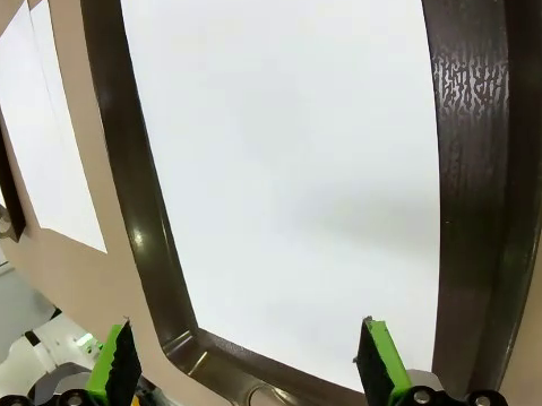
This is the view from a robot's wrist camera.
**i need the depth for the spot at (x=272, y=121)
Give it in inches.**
Roughly 8.7 in

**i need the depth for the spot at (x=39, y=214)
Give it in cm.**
Roughly 56.6 cm

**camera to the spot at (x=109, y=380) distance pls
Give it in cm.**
Roughly 10.3 cm

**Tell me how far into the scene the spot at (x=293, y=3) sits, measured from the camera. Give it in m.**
Roughly 0.184 m

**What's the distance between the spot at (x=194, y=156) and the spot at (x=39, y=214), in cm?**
Roughly 42.9 cm

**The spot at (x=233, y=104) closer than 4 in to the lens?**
No

